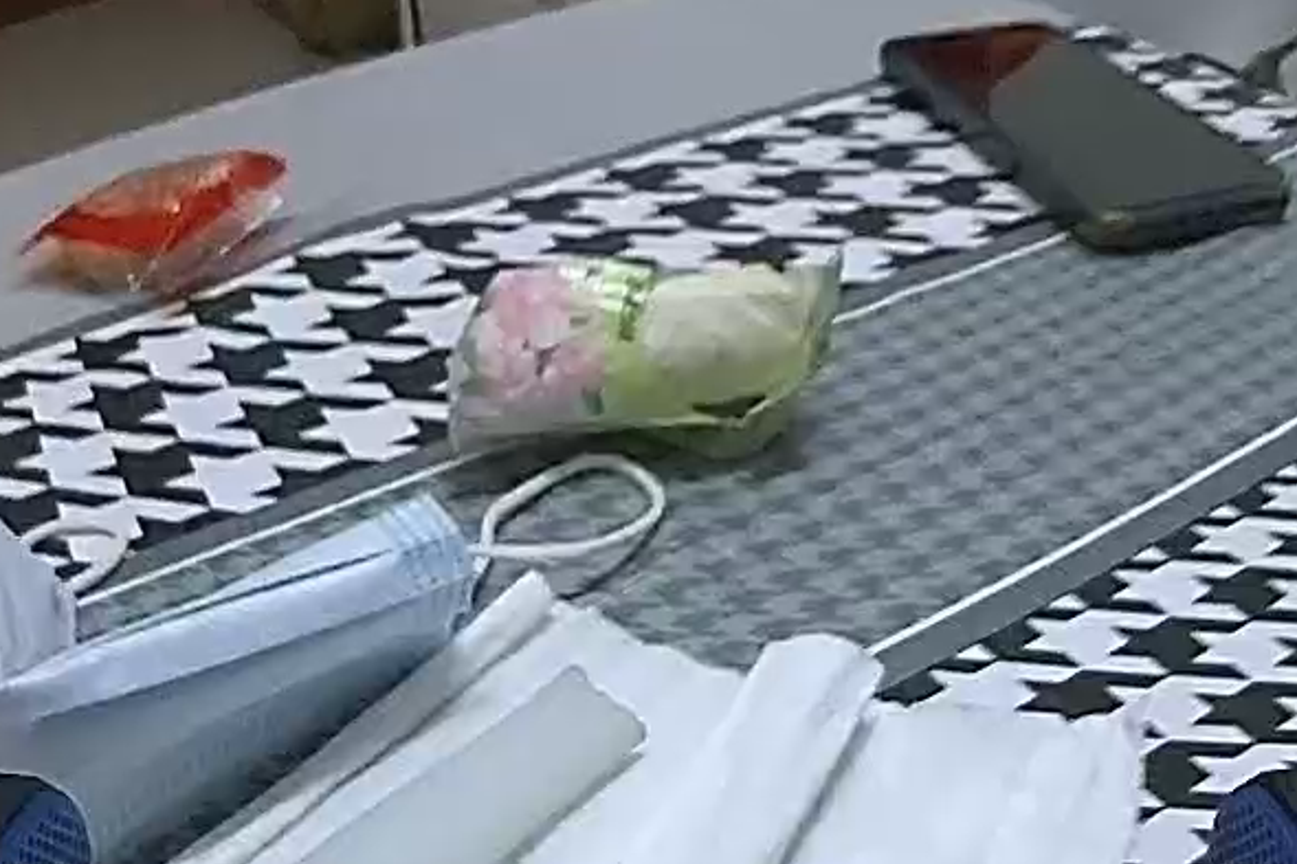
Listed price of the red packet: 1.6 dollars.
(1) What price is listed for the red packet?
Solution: 1.6 dollars
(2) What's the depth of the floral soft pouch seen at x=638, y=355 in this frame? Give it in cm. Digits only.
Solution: 29.4
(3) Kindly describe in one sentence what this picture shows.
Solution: The picture shows a tabletop with a black, white and grey patterned covering, on which lie a light blue face mask, white folded sheets, two small plastic-wrapped packets and a dark, phone-like device.
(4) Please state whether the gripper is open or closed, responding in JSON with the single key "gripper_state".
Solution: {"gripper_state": "open"}
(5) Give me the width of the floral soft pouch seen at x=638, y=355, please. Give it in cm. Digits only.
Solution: 4.1
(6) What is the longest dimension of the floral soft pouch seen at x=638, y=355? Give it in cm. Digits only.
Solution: 8.3
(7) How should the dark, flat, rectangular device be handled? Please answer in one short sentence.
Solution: It should be gripped gently by its edges, without pressing on its flat face.
